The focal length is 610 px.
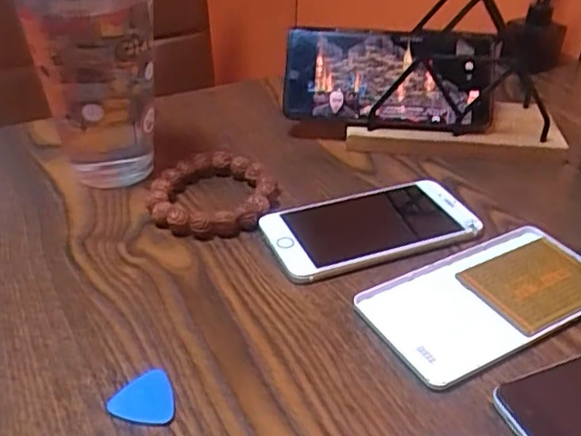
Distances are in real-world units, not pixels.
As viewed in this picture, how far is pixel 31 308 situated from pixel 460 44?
361mm

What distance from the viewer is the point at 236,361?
306mm

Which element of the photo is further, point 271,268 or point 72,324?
point 271,268

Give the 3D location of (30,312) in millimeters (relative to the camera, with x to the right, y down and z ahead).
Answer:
(-140, 51, 332)

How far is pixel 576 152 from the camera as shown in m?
0.47

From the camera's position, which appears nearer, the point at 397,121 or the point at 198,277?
the point at 198,277

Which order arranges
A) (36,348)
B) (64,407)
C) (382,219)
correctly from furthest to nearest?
(382,219) → (36,348) → (64,407)

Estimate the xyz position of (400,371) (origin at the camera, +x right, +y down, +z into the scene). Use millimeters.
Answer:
(55, 76, 306)

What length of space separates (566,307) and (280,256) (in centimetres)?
16.5

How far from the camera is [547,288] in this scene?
0.35 meters

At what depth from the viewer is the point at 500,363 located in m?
0.31

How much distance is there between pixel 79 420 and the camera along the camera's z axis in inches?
10.93

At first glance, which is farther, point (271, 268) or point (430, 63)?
point (430, 63)

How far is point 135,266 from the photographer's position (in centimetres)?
36.4

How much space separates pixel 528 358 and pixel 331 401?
0.10 meters

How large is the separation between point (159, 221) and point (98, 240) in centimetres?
3.9

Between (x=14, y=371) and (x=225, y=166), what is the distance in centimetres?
20.1

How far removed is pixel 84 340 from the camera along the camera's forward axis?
31.7 cm

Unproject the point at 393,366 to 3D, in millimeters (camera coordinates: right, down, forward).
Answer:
(52, 74, 308)

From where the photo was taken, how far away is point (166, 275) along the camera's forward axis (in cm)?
35.8

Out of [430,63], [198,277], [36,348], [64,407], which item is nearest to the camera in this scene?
[64,407]

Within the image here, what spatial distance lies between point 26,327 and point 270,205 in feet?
0.56

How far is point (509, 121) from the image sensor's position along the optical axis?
497mm
